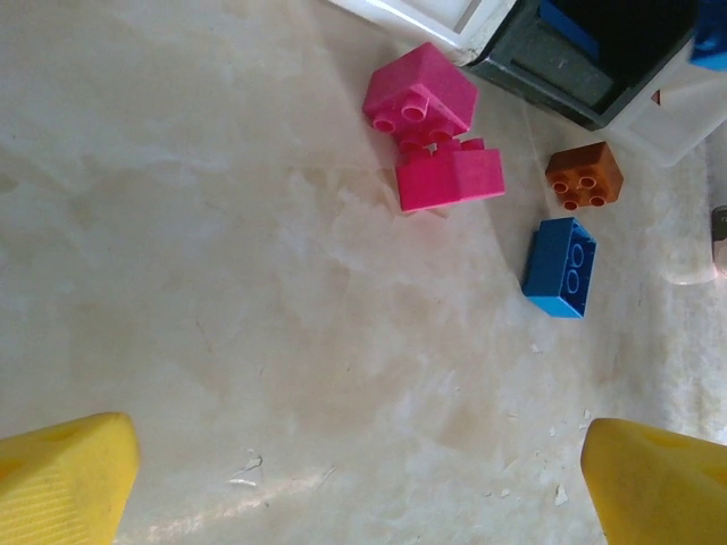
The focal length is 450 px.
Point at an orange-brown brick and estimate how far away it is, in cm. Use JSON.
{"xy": [585, 175], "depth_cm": 25.4}
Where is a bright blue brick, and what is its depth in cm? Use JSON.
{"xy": [559, 267], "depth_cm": 23.8}
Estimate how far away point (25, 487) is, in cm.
6.5
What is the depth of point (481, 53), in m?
0.182
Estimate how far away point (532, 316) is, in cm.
25.8
